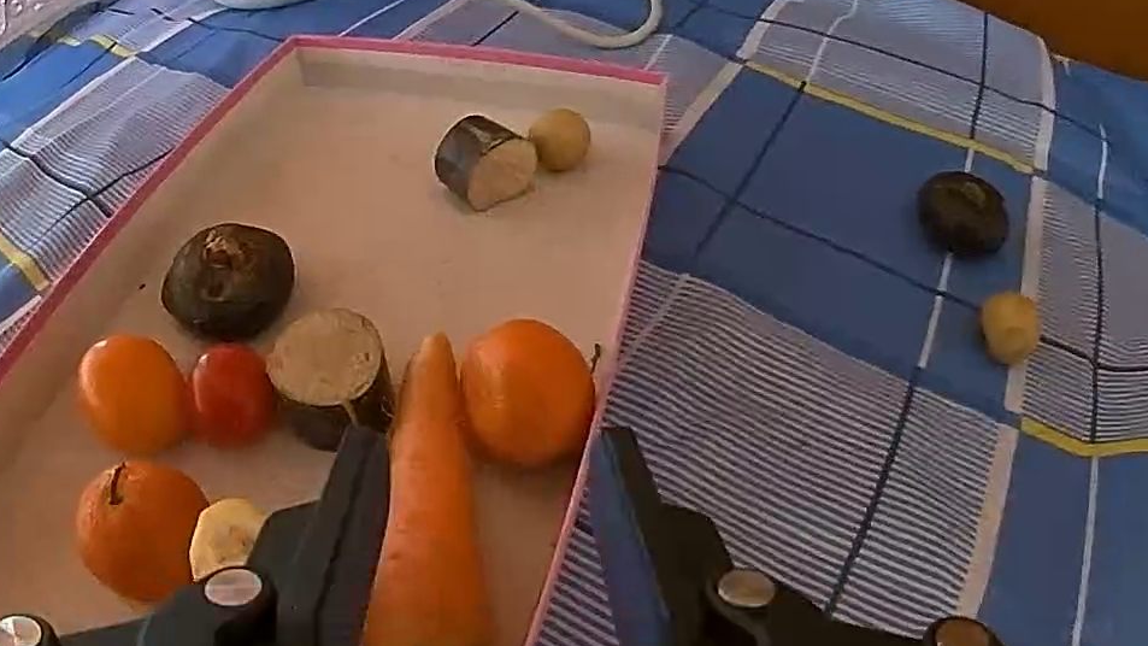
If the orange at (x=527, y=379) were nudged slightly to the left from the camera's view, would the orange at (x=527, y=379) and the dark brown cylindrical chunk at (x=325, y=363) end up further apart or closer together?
closer together
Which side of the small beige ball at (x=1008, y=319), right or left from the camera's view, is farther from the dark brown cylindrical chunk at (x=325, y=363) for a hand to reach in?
right
